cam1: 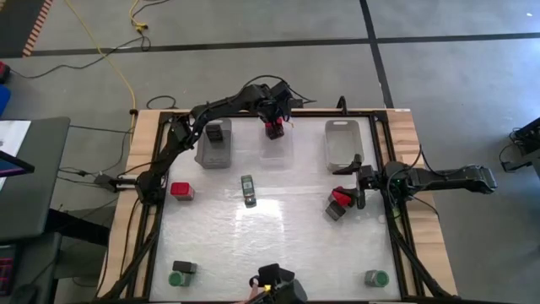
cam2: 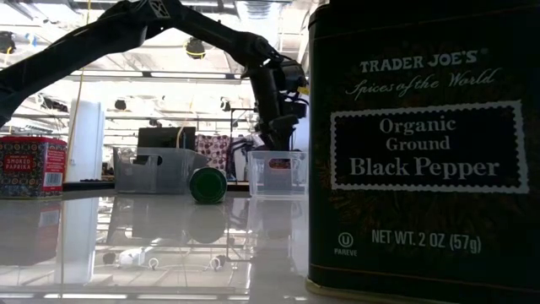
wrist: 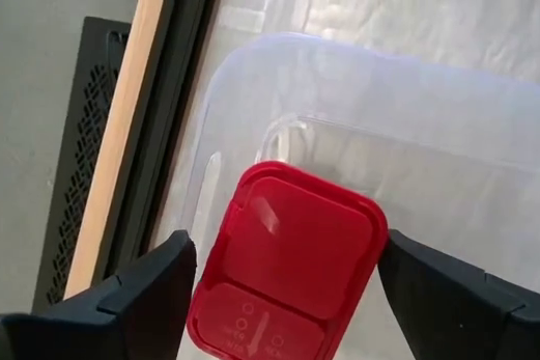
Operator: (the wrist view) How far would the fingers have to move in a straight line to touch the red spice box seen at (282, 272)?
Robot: 1.8 centimeters
